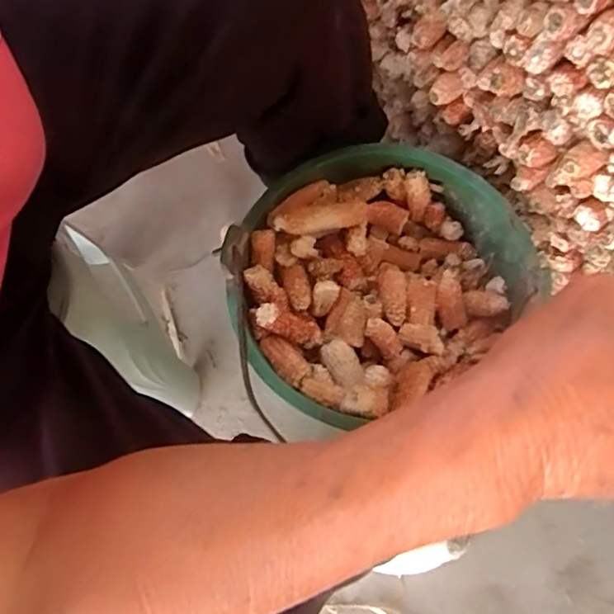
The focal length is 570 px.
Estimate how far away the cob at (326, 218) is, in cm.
61.9
